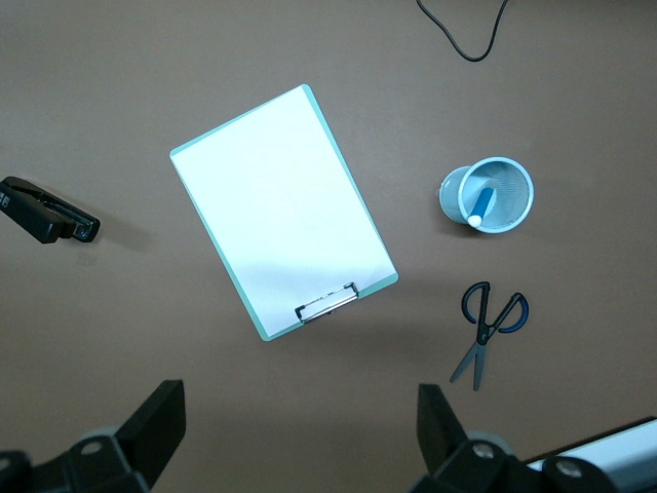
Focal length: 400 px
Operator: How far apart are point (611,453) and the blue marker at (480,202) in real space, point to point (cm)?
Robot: 42.7 centimetres
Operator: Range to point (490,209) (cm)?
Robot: 55.4 centimetres
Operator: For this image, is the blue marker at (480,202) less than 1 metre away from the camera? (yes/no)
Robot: yes
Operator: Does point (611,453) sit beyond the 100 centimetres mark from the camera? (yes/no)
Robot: no
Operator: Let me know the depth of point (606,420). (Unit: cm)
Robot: 59.0 centimetres
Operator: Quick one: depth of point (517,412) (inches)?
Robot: 23.3 inches
